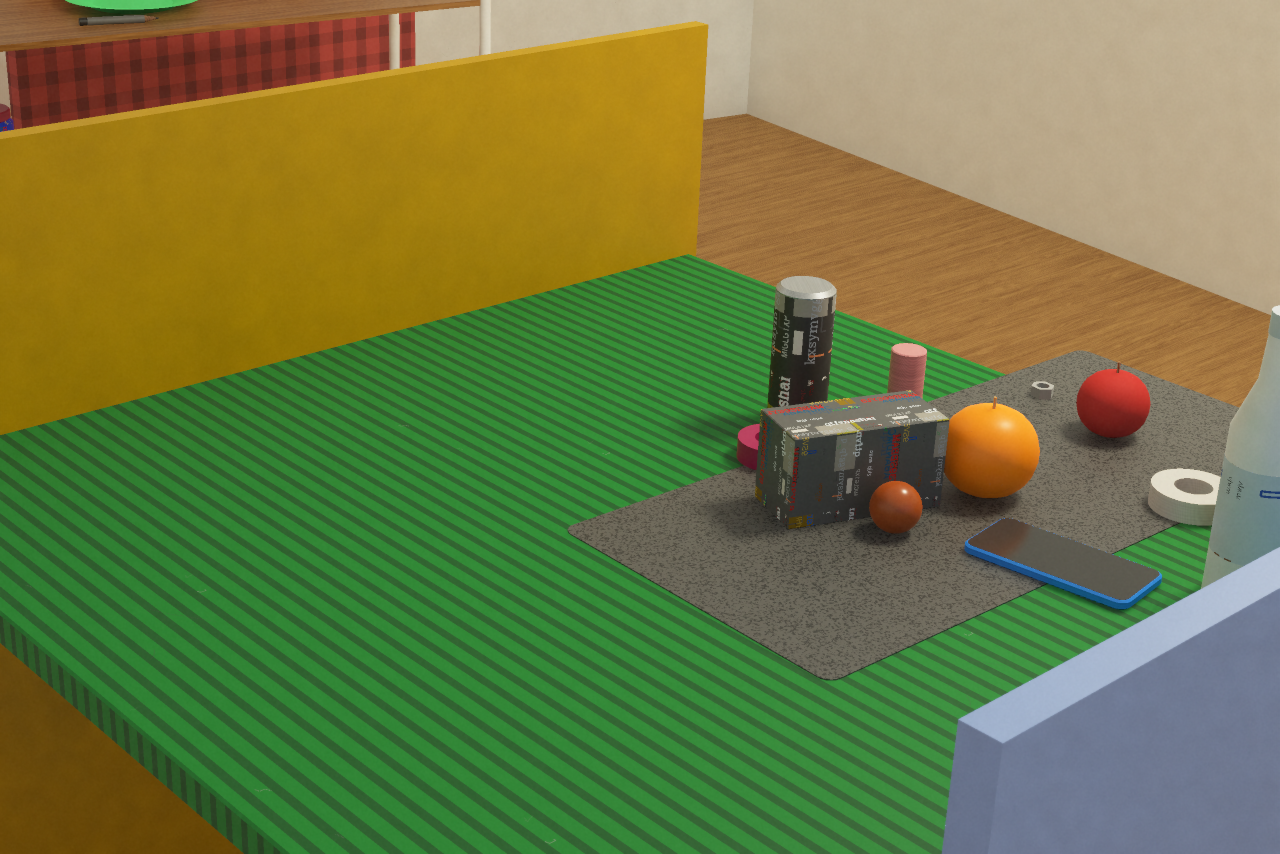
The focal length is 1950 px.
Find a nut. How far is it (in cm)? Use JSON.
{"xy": [1042, 390], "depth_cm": 182.7}
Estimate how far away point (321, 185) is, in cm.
181.2
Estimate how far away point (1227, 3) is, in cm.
416.2
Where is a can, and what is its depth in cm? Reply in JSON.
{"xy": [801, 341], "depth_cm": 169.5}
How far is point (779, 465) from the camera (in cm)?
156.1
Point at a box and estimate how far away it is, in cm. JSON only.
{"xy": [847, 455], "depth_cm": 155.4}
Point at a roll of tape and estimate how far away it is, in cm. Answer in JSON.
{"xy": [1184, 495], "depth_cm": 160.4}
